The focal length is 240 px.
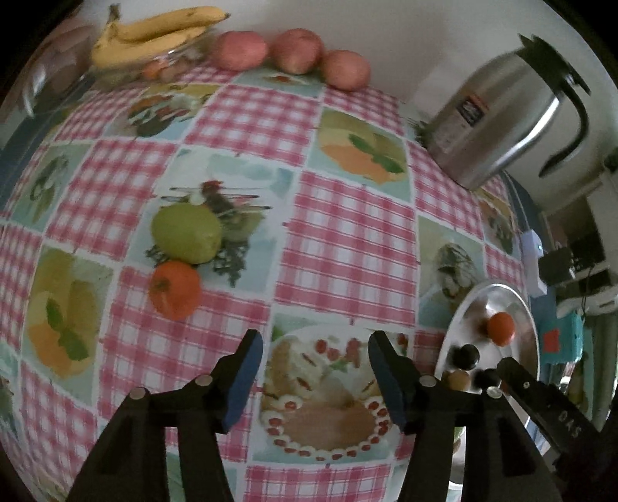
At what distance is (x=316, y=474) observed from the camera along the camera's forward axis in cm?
13.4

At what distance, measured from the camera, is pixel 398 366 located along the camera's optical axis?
83 mm

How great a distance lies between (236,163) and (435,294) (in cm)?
22.1

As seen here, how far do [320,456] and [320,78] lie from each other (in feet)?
1.48

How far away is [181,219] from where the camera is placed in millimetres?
130

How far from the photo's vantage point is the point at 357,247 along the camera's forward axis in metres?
0.20

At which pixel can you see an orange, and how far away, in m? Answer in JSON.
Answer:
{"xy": [175, 290], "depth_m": 0.120}

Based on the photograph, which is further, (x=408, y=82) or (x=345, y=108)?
(x=408, y=82)

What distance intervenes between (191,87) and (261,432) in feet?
1.23

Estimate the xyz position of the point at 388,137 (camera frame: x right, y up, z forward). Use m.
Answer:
(0.096, 0.171, 0.257)

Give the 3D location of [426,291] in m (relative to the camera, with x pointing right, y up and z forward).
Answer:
(0.107, -0.019, 0.205)

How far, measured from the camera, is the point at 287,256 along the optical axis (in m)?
0.18

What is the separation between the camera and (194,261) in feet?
0.46

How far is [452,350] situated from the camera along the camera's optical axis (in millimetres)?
195

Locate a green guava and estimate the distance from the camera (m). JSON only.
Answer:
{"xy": [186, 232], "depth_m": 0.131}

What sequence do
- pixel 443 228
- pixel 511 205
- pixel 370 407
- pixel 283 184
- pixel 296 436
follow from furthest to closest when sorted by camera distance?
pixel 511 205, pixel 443 228, pixel 283 184, pixel 370 407, pixel 296 436

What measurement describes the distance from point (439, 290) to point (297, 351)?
14.8 cm

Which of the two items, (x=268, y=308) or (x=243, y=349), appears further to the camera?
(x=268, y=308)

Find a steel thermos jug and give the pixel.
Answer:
[502,115]

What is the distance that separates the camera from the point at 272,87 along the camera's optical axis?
233mm
